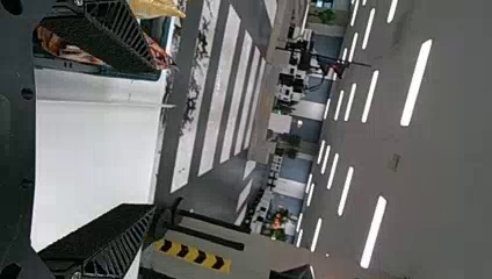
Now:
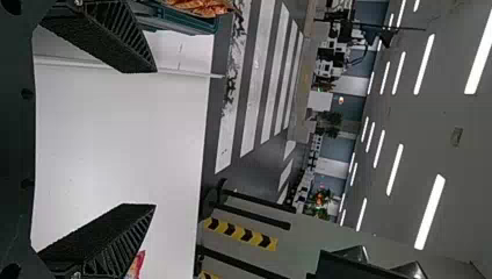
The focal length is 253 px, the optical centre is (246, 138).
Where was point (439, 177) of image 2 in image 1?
[381, 198]
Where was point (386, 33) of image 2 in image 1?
[340, 66]
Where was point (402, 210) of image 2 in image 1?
[351, 230]
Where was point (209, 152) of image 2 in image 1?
[165, 171]
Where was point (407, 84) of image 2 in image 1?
[357, 112]
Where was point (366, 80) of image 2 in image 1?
[323, 106]
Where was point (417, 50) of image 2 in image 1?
[364, 83]
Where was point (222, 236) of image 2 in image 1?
[174, 258]
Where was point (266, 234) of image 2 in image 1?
[220, 255]
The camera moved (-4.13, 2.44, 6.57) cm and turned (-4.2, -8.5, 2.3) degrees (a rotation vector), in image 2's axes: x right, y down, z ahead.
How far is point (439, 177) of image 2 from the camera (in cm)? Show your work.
Same point in image 1: (381, 198)
Lens distortion: small
With the camera's turn undone = (381, 198) rotated by (4.2, 8.5, -2.3) degrees = (433, 177)
Parallax in x = 433 − 439 = -6 px, too small to triangulate
Depth ≈ 359.5 cm
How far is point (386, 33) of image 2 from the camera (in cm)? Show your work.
Same point in image 1: (340, 66)
Lens distortion: small
With the camera's turn undone = (340, 66) rotated by (4.2, 8.5, -2.3) degrees = (385, 35)
Parallax in y = 35 − 33 = 2 px, too small to triangulate
Depth ≈ 548.6 cm
